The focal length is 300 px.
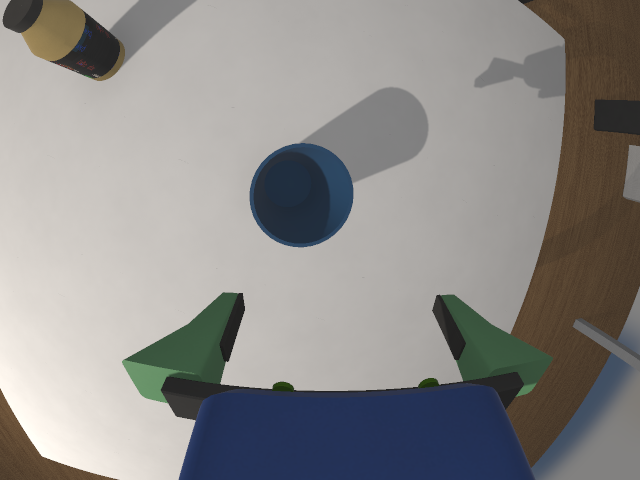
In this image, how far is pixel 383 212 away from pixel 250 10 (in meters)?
0.276

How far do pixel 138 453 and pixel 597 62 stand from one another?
2762mm

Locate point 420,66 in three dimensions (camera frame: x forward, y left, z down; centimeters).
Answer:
(29.9, -12.0, -20.8)

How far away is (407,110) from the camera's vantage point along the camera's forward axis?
0.312m

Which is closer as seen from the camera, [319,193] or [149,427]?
[319,193]

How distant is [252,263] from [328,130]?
16.7 centimetres

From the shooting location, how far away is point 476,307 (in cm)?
42.8

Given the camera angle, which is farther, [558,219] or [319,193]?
[558,219]

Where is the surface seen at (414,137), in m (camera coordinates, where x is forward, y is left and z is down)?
(0.324, -0.112, -0.121)

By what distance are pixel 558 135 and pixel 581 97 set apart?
1.476 metres

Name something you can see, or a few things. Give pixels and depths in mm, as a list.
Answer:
- bottle [69,40]: 129 mm
- cup [301,195]: 310 mm

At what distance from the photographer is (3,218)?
0.226 m

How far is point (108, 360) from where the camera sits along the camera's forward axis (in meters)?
0.314

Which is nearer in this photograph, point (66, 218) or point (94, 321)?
point (66, 218)

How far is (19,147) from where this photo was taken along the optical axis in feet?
0.696

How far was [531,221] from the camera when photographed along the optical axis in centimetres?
41.0

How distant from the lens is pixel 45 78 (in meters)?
0.200

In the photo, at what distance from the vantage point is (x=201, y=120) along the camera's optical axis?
0.878 feet
